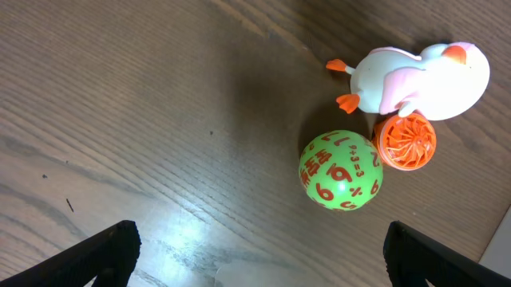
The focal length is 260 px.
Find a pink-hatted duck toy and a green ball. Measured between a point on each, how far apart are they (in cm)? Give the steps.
Pink-hatted duck toy: pixel (432, 83), depth ≈ 20.7 cm
Green ball: pixel (341, 167), depth ≈ 18.6 cm
Offset across the image ≈ 10.4 cm
Depth offset = 20.7 − 18.6 = 2.1 cm
Distance = √(offset across the image² + depth offset²) = √(10.4² + 2.1²) = 10.6 cm
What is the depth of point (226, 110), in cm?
24.4
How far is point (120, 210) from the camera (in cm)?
24.1
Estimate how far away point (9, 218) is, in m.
0.236
